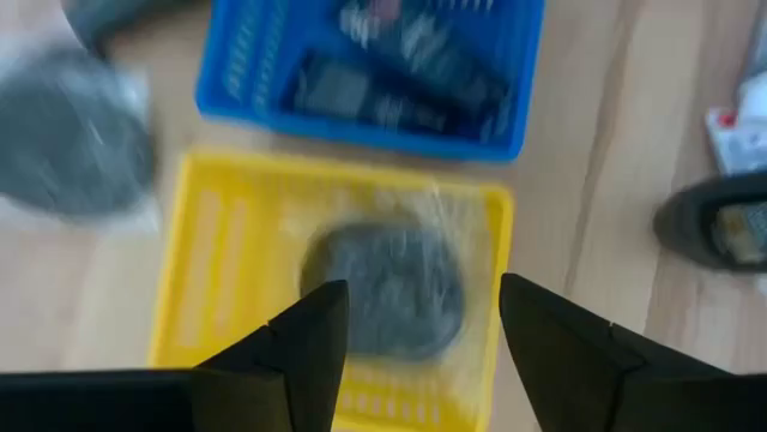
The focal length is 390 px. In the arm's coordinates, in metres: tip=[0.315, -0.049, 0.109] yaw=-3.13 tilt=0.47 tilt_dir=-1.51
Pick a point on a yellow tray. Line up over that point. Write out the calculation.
Yellow tray: at (216, 251)
Where the gripper would land: (413, 279)
Error right in the image ≈ -0.102 m
Error up in the image ≈ 0.014 m
Image right, in the arm's axes = (cos(yaw), sin(yaw)) = (cos(-3.13), sin(-3.13)) = (-1.000, -0.012)
Image up, in the arm's axes = (-sin(yaw), cos(yaw)) = (0.012, -1.000)
Move = error right × image right + error up × image up = -0.102 × (-1.000, -0.012) + 0.014 × (0.012, -1.000) = (0.102, -0.013) m
Goal = tip + move = (0.315, -0.049) + (0.102, -0.013) = (0.417, -0.062) m
Length of the move = √(0.102² + (-0.013)²) = 0.103 m
Lined up already (within 0.02 m)? 0.103 ≥ 0.02, so no
